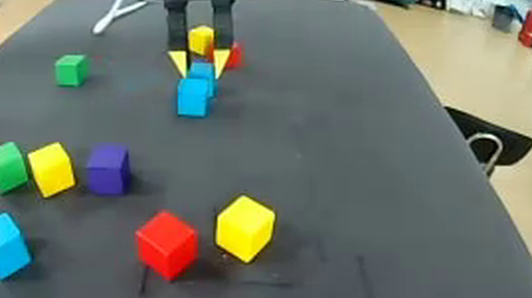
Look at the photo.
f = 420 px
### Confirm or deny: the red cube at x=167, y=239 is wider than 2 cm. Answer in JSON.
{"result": true}

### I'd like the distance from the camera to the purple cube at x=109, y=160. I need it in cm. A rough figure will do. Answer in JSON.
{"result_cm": 32}

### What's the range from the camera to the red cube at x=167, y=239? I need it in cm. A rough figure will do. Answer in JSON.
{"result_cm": 27}

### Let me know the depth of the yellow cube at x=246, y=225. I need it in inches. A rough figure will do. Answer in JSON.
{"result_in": 11}

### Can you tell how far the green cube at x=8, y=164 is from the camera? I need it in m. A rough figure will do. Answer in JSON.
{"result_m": 0.30}

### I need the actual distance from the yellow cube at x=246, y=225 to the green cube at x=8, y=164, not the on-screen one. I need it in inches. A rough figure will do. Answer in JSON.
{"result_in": 8}

